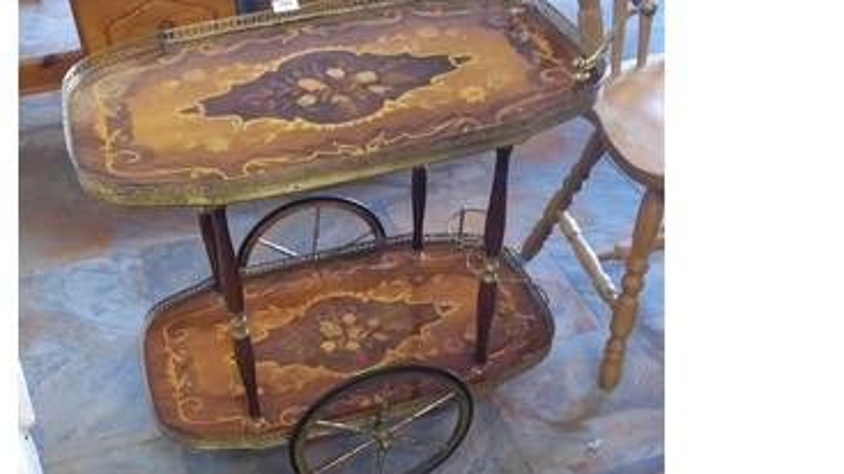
- I'm curious how long the upper trolley tray @ column 320, row 93 is. Use a full sentence.
- Tip to tip, the upper trolley tray @ column 320, row 93 measures about 66 centimeters.
- Hey, which is nearer the camera, the upper trolley tray @ column 320, row 93 or the lower trolley shelf @ column 336, row 337? Use a full sentence.
- Depth-wise, of the upper trolley tray @ column 320, row 93 and the lower trolley shelf @ column 336, row 337, the nearer is the upper trolley tray.
- how far the upper trolley tray @ column 320, row 93 from the lower trolley shelf @ column 336, row 337
Use a full sentence.
- Going straight from the upper trolley tray @ column 320, row 93 to the lower trolley shelf @ column 336, row 337 covers 44 centimeters.
